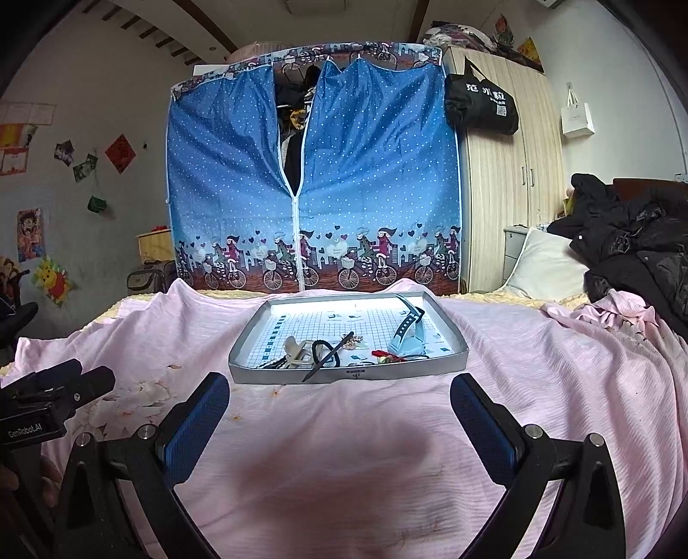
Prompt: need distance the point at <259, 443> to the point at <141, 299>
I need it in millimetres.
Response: 711 millimetres

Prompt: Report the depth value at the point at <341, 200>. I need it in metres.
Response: 1.104 metres

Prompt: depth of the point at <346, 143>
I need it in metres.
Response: 1.058 metres

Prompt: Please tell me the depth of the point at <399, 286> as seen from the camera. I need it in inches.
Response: 25.8 inches

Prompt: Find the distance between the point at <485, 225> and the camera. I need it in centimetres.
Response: 114.3 centimetres

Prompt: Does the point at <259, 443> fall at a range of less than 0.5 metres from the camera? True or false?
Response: true

